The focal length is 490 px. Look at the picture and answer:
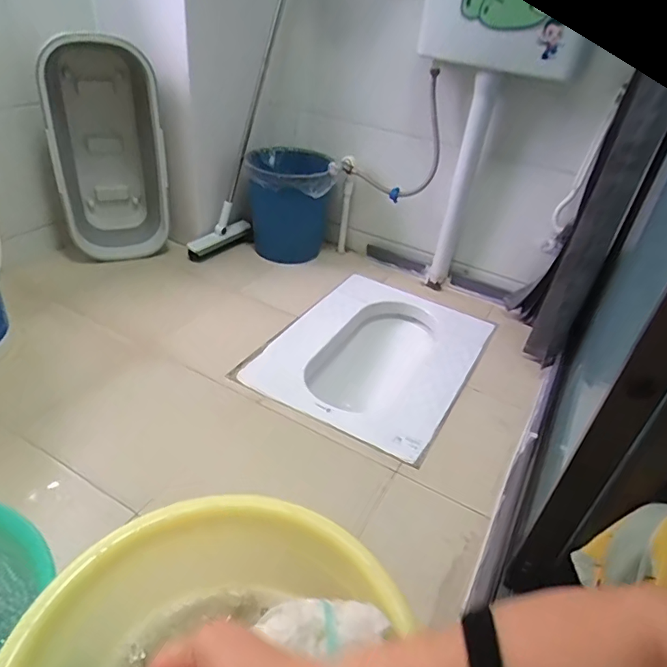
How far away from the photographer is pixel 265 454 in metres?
0.891

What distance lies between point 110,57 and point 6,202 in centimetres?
43.7

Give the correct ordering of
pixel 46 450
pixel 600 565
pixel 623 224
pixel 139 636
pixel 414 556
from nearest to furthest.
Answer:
1. pixel 600 565
2. pixel 139 636
3. pixel 414 556
4. pixel 46 450
5. pixel 623 224

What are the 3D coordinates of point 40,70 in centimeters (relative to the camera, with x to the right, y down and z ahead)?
(-63.5, -56.9, 107.0)

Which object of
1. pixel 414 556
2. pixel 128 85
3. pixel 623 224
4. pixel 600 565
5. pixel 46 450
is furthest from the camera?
pixel 128 85

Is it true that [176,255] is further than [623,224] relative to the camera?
Yes

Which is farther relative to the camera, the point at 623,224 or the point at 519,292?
the point at 519,292

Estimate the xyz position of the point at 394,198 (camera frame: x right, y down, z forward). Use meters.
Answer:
(0.158, -0.351, 1.283)

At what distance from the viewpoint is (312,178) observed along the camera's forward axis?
1.288 meters

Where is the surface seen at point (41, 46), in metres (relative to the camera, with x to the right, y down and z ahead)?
(-0.637, -0.625, 1.077)

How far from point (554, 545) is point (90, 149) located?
1402mm

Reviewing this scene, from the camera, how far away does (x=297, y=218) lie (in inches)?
53.47

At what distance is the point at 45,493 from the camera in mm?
775

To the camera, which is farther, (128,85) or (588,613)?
(128,85)

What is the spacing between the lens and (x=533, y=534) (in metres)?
0.646

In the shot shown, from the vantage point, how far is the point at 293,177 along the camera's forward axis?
127.7 centimetres

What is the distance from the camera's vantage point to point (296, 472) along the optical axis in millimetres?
860

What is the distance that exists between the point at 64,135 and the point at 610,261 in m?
1.305

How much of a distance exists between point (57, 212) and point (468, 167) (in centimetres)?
103.3

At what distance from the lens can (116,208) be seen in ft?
4.733

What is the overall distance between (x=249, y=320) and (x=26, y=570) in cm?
70.7

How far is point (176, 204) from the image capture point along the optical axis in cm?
138.6

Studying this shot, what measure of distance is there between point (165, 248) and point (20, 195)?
1.293 feet
